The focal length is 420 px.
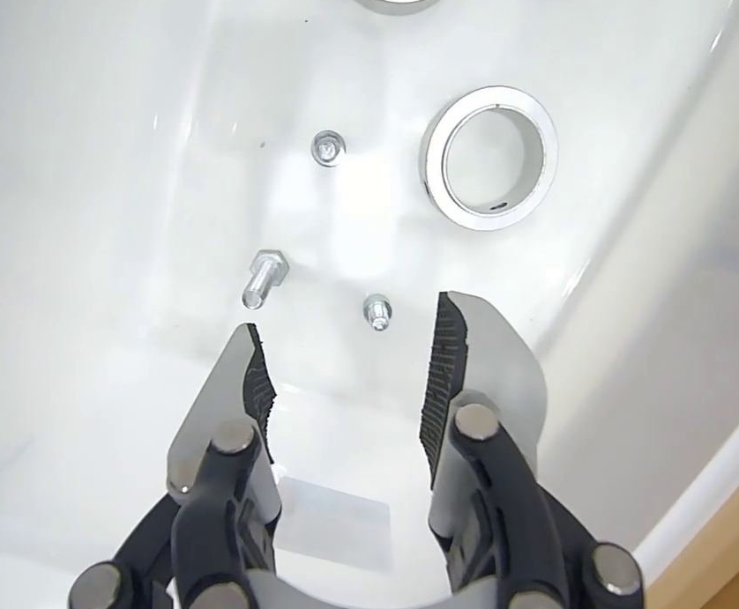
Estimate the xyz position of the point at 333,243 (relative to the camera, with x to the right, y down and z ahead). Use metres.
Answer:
(-0.016, -0.024, 0.175)

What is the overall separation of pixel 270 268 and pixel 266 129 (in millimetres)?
50

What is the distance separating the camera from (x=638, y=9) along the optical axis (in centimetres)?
15.1

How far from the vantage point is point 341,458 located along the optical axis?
0.214 metres

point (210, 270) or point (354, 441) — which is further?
point (354, 441)

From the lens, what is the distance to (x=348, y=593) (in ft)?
0.425

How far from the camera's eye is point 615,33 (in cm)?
15.3

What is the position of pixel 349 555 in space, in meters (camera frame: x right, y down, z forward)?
(-0.008, 0.083, 0.136)

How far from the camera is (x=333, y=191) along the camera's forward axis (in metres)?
0.168

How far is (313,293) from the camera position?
0.182 meters

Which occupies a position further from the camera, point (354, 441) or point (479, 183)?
point (354, 441)

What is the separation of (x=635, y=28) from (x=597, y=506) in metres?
0.176

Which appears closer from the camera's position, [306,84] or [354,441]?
[306,84]

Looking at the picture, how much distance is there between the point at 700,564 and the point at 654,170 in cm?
27.5

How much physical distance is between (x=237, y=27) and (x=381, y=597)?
196 millimetres

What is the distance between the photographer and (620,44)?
0.154 meters

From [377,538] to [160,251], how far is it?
0.451 feet

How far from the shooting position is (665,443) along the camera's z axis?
12.9cm

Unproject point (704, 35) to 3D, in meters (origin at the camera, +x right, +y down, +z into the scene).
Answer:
(0.127, -0.103, 0.154)

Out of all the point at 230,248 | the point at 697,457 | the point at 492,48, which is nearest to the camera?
the point at 697,457

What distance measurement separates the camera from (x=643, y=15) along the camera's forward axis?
5.96 inches

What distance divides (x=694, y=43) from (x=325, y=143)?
0.146 metres

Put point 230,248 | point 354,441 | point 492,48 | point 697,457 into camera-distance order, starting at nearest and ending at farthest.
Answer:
point 697,457
point 492,48
point 230,248
point 354,441
